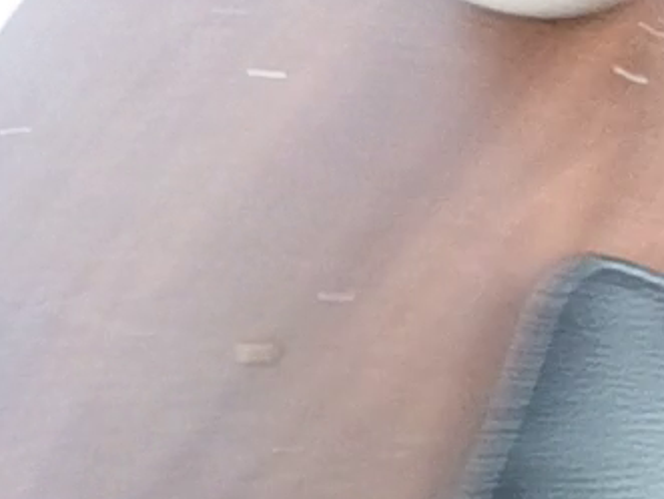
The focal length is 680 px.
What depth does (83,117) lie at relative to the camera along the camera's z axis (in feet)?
1.149

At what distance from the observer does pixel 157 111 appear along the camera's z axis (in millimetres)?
322

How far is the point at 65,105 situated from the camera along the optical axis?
364 mm

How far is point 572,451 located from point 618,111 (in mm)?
121

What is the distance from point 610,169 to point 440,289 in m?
0.071

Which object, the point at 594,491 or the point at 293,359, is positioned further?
the point at 293,359

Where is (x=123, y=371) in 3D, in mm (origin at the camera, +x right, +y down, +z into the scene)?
(-88, 50, 271)

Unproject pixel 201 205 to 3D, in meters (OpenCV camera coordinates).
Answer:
(-0.055, -0.019, 0.284)

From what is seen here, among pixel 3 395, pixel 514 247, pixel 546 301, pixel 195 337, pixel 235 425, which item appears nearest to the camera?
pixel 546 301

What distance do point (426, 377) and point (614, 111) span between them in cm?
11.3

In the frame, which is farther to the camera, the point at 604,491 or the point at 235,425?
the point at 235,425

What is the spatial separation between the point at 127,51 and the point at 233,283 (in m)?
0.173

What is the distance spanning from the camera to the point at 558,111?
0.228 metres

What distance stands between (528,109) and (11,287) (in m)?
0.266

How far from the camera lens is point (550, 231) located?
0.701ft

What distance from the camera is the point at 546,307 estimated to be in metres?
0.182

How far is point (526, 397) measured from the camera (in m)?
0.173

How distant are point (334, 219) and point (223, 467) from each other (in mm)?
100

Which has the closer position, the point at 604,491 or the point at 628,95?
the point at 604,491

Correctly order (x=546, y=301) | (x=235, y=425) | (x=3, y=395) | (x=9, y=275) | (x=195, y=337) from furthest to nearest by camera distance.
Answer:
1. (x=9, y=275)
2. (x=3, y=395)
3. (x=195, y=337)
4. (x=235, y=425)
5. (x=546, y=301)

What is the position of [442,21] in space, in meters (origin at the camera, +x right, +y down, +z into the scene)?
(0.045, -0.094, 0.265)

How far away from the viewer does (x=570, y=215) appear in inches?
8.36

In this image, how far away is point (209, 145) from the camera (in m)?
0.296
